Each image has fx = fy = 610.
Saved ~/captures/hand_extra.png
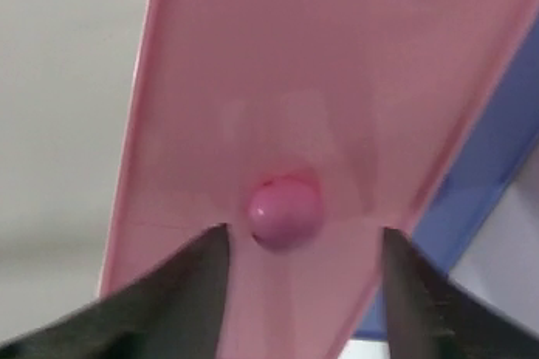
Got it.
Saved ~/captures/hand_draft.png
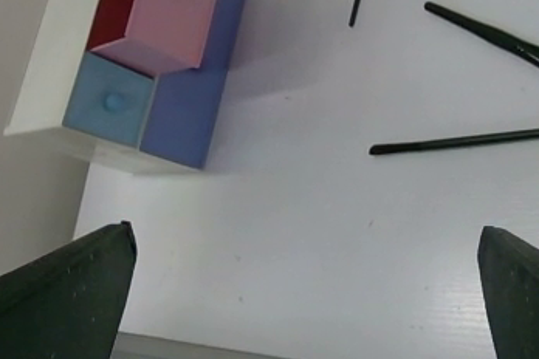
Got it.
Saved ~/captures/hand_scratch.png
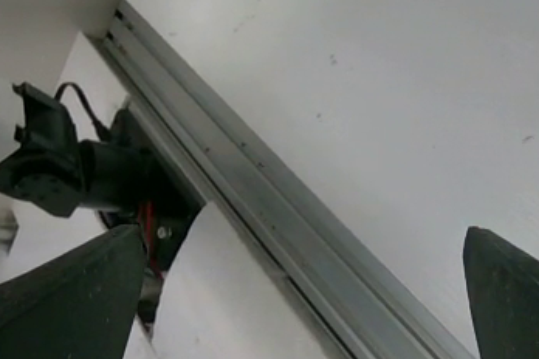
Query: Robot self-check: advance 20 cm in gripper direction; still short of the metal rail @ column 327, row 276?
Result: No.
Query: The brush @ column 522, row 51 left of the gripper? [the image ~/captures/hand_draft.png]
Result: No.
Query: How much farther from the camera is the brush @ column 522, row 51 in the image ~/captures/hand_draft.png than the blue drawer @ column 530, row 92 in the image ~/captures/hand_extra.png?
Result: 16.9 cm.
